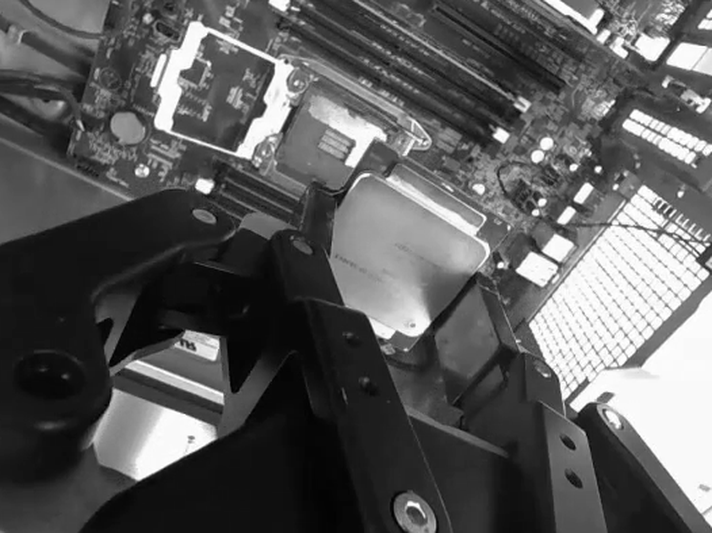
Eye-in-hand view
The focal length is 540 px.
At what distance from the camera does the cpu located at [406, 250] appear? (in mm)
About 142 mm.

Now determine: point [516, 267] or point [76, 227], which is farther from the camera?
Point [516, 267].

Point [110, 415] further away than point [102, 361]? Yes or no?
Yes.

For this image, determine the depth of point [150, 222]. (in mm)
About 97 mm.

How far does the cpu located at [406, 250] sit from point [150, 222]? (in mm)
About 68 mm.

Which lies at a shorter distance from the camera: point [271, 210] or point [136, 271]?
Point [136, 271].

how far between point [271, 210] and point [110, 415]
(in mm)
About 202 mm.

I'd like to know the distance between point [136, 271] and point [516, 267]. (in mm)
About 293 mm.

